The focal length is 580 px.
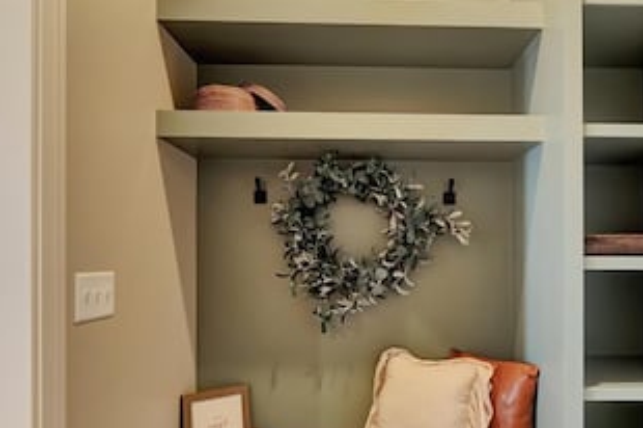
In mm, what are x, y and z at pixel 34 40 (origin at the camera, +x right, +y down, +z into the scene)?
(-612, -370, 1372)

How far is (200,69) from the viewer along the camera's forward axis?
8.19 feet

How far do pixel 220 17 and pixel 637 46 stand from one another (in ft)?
5.04

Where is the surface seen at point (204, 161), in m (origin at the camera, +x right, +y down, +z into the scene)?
(-0.46, -0.21, 2.47)

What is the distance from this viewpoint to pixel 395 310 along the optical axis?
2.37 meters

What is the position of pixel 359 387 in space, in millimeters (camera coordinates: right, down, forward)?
(171, 726, 2360)

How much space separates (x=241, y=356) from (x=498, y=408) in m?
1.06

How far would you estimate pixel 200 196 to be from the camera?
8.06 feet

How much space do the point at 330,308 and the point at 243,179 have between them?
2.11 ft

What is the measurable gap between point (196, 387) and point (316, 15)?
1.49m

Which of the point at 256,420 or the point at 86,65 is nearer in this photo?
the point at 86,65

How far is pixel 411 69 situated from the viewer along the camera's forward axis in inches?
96.8

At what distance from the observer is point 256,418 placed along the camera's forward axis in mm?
2383

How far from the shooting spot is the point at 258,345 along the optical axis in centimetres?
241

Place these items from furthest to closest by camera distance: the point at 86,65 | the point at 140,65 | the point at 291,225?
the point at 291,225 → the point at 140,65 → the point at 86,65

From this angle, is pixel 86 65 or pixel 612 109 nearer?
pixel 86 65

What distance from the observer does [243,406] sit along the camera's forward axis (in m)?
2.29

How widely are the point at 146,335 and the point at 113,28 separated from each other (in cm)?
92

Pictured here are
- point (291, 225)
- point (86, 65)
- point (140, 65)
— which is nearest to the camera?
point (86, 65)

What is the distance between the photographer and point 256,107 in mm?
2143

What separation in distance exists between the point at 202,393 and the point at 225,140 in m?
0.96

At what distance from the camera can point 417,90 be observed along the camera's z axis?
2441 millimetres
